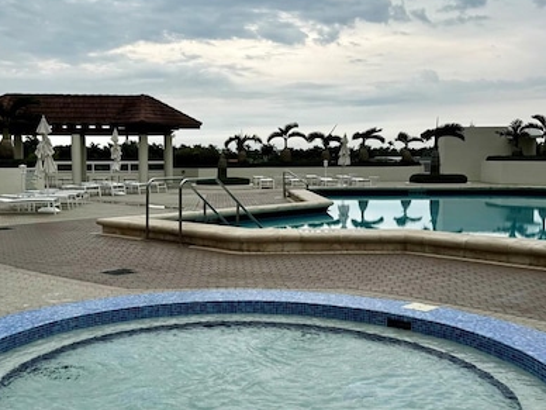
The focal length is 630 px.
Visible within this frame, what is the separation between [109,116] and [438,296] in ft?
81.1

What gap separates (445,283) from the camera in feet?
29.0

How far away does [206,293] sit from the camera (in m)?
7.84

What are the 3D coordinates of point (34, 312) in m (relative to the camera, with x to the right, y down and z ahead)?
(-2.64, 1.19, 6.89)

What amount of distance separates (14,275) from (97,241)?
361cm

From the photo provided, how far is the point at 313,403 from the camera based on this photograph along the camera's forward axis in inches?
198

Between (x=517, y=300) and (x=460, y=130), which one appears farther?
(x=460, y=130)

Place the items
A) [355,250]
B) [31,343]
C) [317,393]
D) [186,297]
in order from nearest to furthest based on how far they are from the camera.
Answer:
1. [317,393]
2. [31,343]
3. [186,297]
4. [355,250]

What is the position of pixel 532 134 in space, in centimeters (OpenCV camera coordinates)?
(1480, -397, 3693)

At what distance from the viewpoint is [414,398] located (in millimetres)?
5151

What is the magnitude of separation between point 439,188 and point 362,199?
4.28 meters

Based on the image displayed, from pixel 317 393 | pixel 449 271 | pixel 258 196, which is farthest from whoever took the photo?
pixel 258 196

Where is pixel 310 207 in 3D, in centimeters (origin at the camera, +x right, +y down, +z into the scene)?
(114, 10, 1953)

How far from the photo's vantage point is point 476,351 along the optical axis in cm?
610

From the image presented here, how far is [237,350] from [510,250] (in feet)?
18.8

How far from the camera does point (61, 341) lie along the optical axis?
20.6 feet

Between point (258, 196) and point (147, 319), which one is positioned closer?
point (147, 319)

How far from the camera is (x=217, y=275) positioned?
30.8ft

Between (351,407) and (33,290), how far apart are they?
16.3 ft

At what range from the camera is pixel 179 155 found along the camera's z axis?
125 ft

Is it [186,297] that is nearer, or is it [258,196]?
[186,297]

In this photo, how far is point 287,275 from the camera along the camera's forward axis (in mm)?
9435

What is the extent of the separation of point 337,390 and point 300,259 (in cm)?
562
